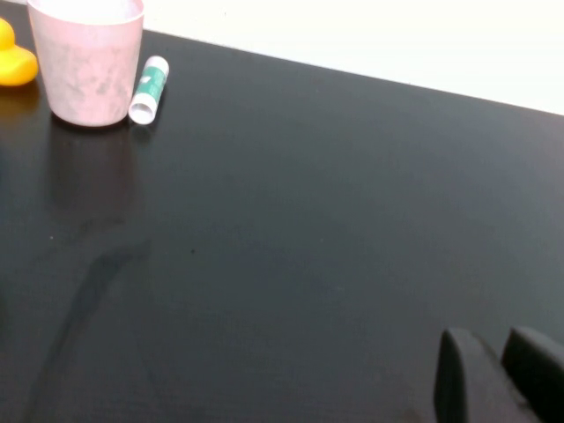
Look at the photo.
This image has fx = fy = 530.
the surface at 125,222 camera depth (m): 0.336
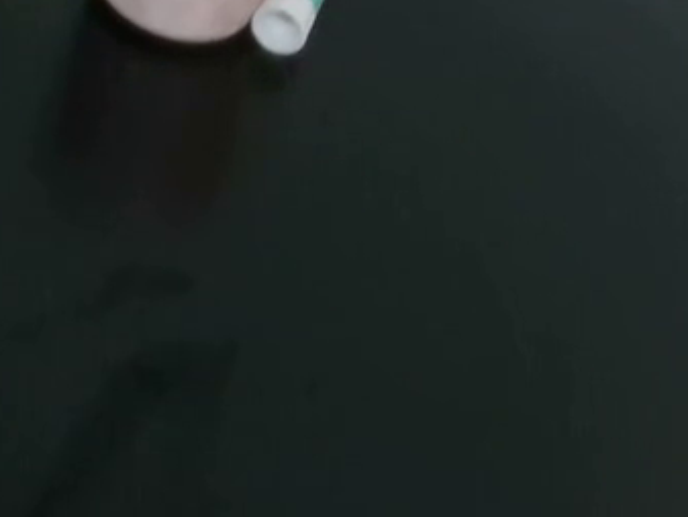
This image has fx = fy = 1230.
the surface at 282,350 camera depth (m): 0.377
